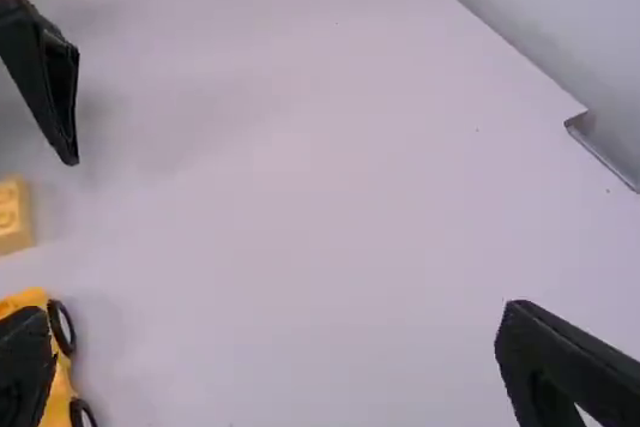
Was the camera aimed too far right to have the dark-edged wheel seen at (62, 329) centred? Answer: Yes.
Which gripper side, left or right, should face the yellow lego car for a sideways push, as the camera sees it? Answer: Left.
